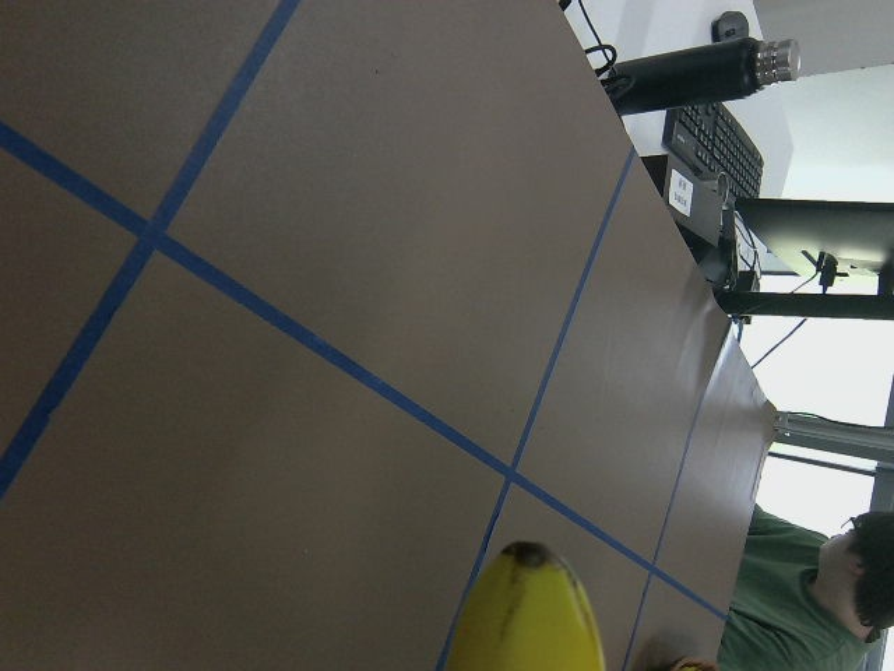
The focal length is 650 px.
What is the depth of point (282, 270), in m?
0.408
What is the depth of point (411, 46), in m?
0.470
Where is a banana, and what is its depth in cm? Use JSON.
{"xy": [525, 618], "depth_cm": 13.9}
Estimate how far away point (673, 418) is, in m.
0.899
